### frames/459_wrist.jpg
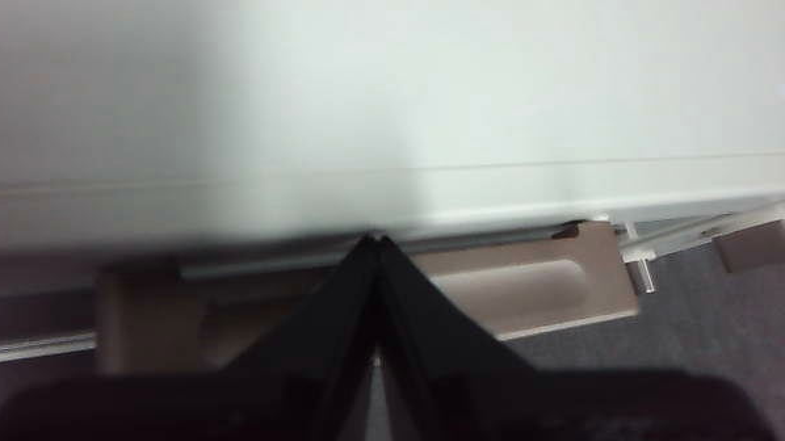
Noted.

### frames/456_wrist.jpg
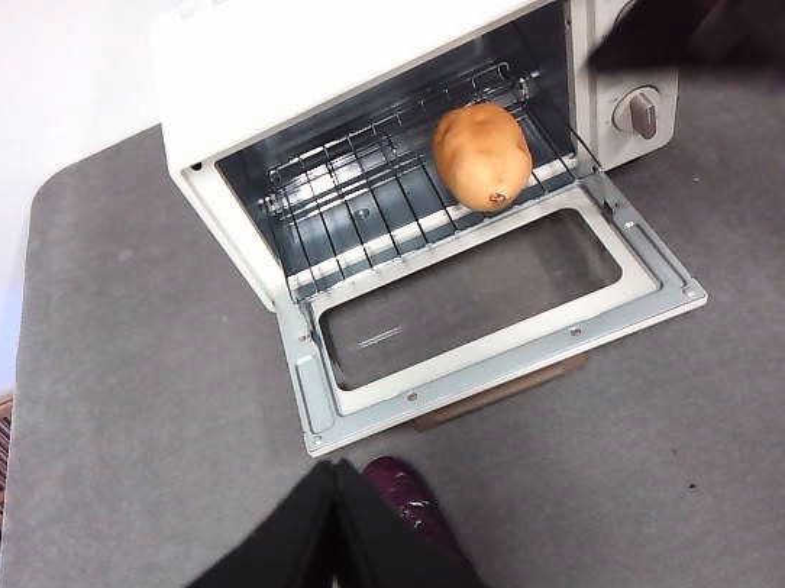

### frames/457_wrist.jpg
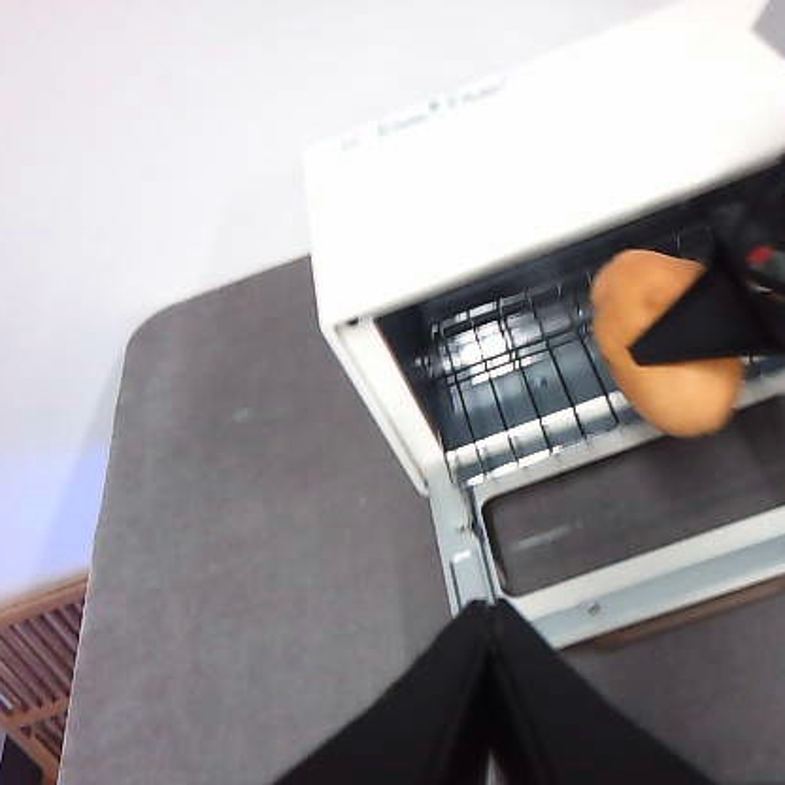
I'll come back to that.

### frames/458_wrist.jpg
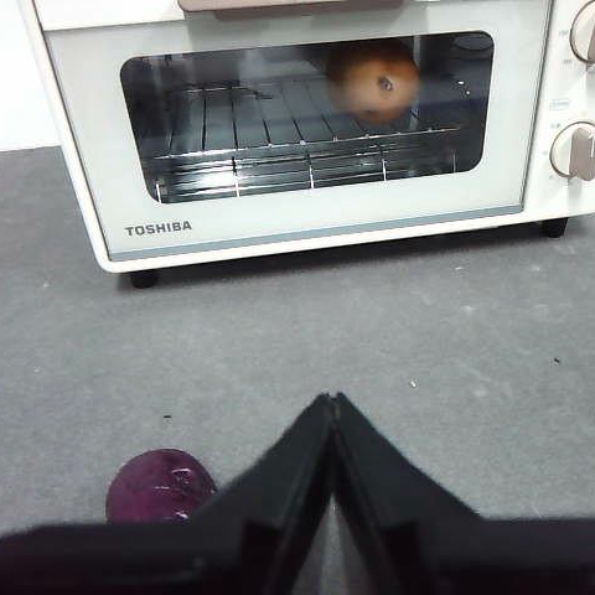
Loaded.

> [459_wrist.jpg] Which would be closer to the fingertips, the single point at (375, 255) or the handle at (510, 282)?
The single point.
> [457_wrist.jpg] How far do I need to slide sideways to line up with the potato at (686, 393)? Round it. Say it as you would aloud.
Eleven centimetres to the right.
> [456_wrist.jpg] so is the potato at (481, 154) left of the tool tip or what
No.
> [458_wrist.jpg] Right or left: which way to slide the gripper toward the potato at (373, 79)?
Right.
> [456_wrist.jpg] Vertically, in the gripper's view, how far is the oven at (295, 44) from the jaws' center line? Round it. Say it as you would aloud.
Eleven centimetres up.
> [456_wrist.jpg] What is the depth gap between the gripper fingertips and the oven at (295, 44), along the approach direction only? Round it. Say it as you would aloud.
Forty-one centimetres.
